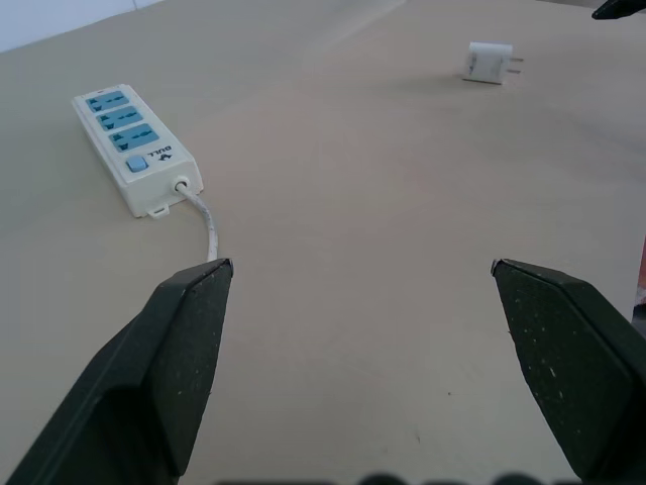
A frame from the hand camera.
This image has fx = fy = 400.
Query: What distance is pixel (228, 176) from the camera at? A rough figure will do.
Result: The camera is 33 cm from pixel (228, 176).
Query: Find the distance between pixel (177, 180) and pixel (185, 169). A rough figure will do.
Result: Somewhere around 1 cm.
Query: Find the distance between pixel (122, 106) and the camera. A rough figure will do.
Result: 34 cm.
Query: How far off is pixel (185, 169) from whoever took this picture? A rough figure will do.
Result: Pixel (185, 169) sits about 29 cm away.
